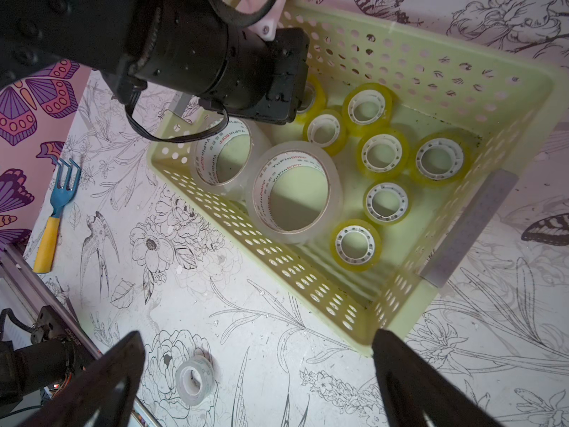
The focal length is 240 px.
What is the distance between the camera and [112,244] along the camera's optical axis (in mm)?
378

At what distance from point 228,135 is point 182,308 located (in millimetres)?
232

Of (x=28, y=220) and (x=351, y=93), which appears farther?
(x=28, y=220)

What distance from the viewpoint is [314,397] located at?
260mm

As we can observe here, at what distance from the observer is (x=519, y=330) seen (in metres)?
0.221

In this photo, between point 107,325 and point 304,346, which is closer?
point 304,346

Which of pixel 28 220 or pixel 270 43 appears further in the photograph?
pixel 28 220

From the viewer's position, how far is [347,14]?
208 mm

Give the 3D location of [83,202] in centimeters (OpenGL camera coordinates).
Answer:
(-38.0, 1.9, -41.3)

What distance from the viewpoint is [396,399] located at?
8.9cm

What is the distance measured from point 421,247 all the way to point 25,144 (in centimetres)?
72.8

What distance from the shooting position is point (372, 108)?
0.885 ft

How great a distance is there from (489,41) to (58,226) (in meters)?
0.687

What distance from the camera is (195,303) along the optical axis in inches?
12.45

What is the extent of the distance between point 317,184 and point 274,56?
0.135 m

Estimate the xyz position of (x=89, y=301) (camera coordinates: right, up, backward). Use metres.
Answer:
(-0.335, -0.142, -0.378)

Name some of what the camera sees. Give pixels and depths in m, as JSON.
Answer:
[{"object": "storage box", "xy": [478, 77], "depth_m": 0.197}, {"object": "yellow handle", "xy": [47, 246], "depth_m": 0.411}]

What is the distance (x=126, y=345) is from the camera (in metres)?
0.081
